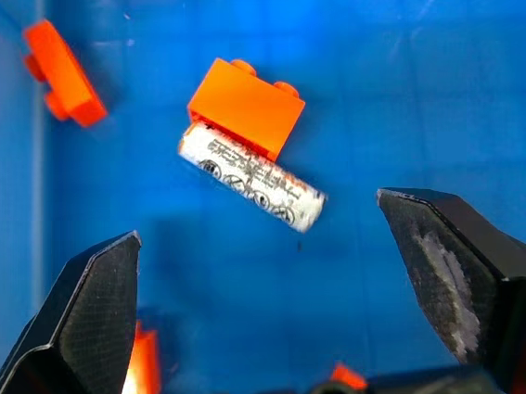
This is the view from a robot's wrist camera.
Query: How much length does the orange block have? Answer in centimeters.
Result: 3.2
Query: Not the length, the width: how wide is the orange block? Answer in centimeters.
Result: 2.1
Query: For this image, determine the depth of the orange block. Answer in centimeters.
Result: 11.3
